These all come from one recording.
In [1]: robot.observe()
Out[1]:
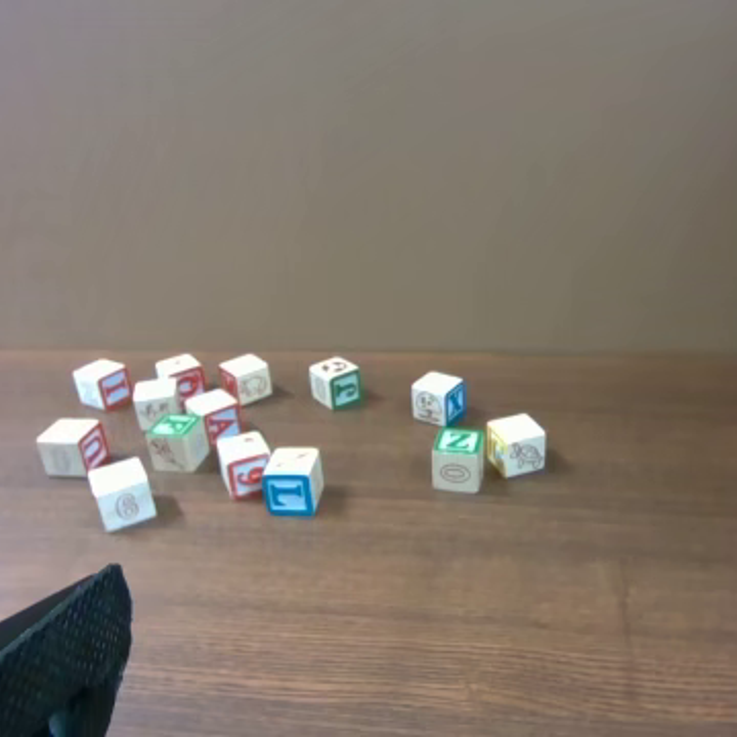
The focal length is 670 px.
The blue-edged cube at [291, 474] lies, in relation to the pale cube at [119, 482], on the right side of it in the image.
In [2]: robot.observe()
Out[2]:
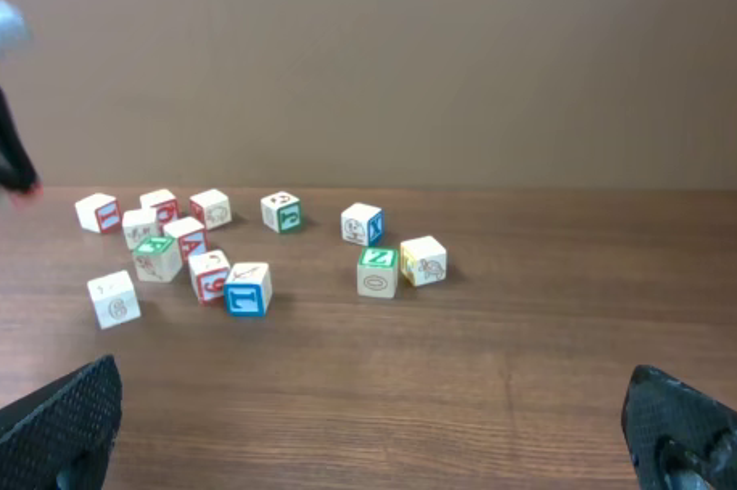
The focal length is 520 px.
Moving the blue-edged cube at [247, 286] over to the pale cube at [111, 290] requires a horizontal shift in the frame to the left.
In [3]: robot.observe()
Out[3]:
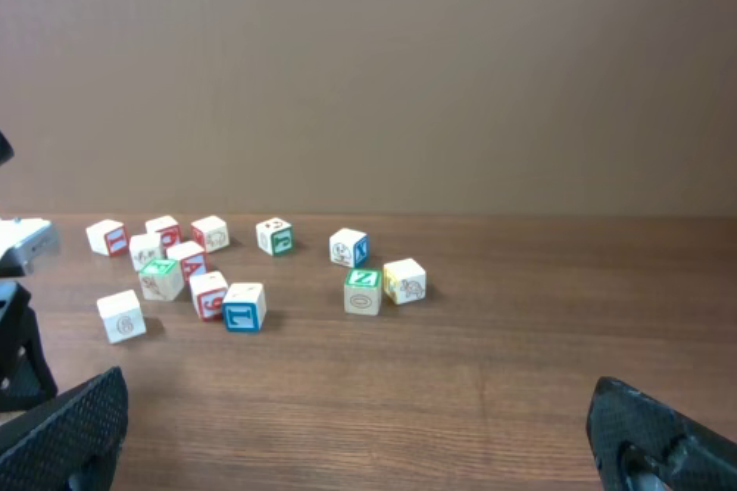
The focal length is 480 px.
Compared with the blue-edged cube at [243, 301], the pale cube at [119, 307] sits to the left in the photo.
